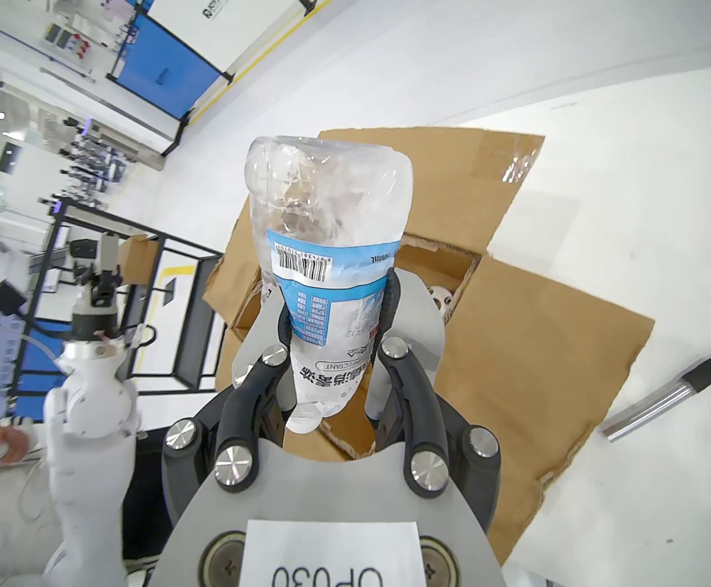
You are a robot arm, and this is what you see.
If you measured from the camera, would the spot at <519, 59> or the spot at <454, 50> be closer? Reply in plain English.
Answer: The spot at <519, 59> is closest.
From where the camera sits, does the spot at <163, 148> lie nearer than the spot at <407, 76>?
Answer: no
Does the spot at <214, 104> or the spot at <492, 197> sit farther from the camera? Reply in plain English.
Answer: The spot at <214, 104>, by depth.
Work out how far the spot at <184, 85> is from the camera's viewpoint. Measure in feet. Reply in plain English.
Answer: About 10.6 ft from the camera.
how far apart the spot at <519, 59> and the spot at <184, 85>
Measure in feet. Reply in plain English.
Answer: Roughly 12.8 ft.
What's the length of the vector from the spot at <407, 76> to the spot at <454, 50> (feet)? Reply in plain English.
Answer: It comes to 0.8 ft.
